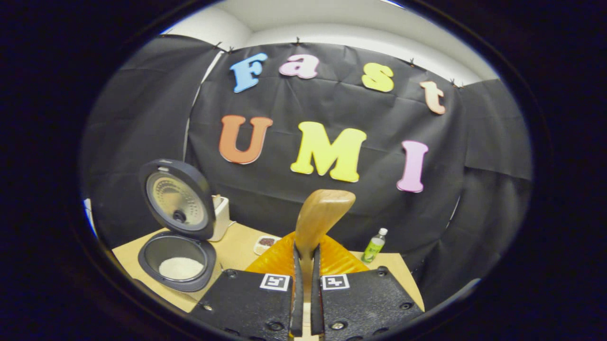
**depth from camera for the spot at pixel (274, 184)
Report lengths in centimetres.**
Somewhere near 80.1 centimetres.

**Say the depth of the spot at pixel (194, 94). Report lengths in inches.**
Maybe 27.0 inches.

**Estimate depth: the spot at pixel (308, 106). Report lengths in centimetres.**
Around 74.4 centimetres.

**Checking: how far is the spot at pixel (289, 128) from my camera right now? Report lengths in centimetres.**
Its depth is about 76.8 centimetres.

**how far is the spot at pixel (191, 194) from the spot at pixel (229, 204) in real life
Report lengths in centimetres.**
roughly 62.2 centimetres

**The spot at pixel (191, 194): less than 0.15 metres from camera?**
no

